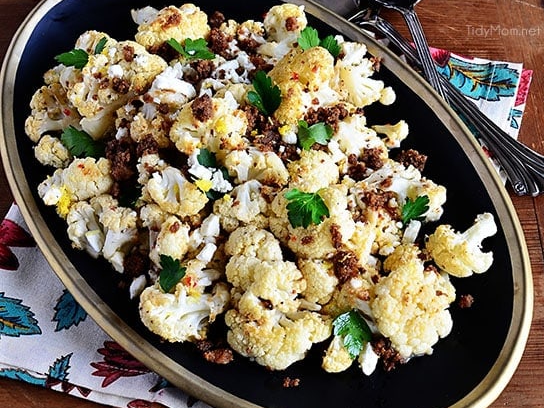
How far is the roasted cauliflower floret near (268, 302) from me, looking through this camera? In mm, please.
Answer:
Roughly 564 mm.
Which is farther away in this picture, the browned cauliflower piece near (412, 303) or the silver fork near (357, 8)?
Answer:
The silver fork, by depth.
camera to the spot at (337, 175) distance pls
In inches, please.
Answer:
Looks like 23.4 in.
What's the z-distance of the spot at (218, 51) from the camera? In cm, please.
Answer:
The spot at (218, 51) sits about 63.4 cm away.
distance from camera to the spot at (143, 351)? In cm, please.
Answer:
Somewhere near 56.8 cm.
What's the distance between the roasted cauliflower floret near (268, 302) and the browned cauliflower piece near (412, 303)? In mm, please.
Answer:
My estimate is 60 mm.
